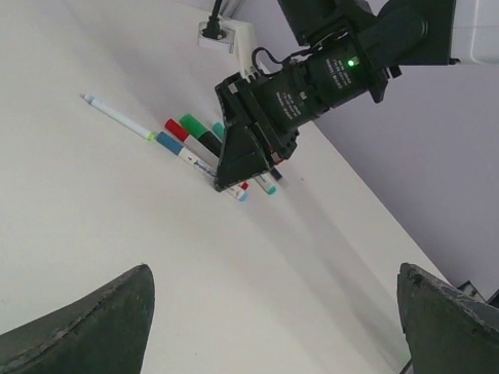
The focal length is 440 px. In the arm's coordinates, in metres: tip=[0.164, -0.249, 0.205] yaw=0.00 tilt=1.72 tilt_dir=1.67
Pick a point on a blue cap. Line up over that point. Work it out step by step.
Blue cap: at (164, 139)
Spot straight below the gripper: below the picture
Offset right in the picture: about -0.023 m
Offset up in the picture: about 0.338 m
Picture right, in the arm's axes = (cos(yaw), sin(yaw)) = (cos(0.00), sin(0.00)) = (1.000, 0.000)
Picture up, in the arm's axes = (-sin(yaw), cos(yaw)) = (0.000, 1.000)
Move = offset right * picture right + offset up * picture up = -0.023 * (1.000, 0.000) + 0.338 * (0.000, 1.000) = (-0.023, 0.338) m
Target = tip + move = (0.164, -0.249) + (-0.023, 0.338) = (0.141, 0.089) m
Length of the move = sqrt((-0.023)^2 + 0.338^2) = 0.339 m
Already lined up (within 0.02 m)? 0.339 >= 0.02, so no
